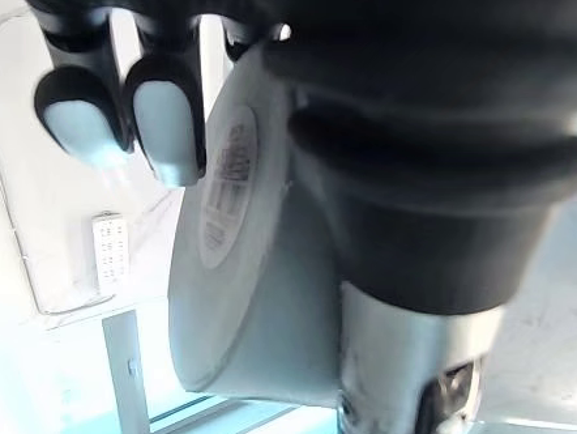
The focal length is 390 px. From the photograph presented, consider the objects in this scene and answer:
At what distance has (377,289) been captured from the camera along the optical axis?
2.87 inches

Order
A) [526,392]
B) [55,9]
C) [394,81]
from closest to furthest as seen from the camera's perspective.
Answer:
[394,81], [55,9], [526,392]

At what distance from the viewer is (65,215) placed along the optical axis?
83.6 centimetres

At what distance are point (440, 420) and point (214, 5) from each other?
0.317 ft

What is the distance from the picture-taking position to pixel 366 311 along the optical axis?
7.8 centimetres

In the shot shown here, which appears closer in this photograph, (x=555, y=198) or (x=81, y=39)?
(x=555, y=198)

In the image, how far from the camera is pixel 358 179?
0.061 metres

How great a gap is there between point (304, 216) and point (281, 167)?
0.036 feet

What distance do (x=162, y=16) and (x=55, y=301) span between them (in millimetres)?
1055

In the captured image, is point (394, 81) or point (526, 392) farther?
point (526, 392)

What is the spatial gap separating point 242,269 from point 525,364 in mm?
85

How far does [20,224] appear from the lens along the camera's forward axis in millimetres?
803

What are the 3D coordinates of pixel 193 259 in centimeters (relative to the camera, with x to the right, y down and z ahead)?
(-3.1, 1.4, 12.9)

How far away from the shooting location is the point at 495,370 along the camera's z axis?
11.5 centimetres

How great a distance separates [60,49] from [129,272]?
986 millimetres

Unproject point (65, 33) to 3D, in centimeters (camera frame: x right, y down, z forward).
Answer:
(-5.1, -4.2, 8.8)

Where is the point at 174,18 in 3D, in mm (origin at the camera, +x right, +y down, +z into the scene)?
(-23, -40, 78)

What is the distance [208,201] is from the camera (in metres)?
0.121

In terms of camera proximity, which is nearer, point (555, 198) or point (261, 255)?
point (555, 198)

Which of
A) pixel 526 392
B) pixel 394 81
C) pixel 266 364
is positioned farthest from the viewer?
pixel 526 392

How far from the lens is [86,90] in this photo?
0.316 feet

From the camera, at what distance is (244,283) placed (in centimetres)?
9.2
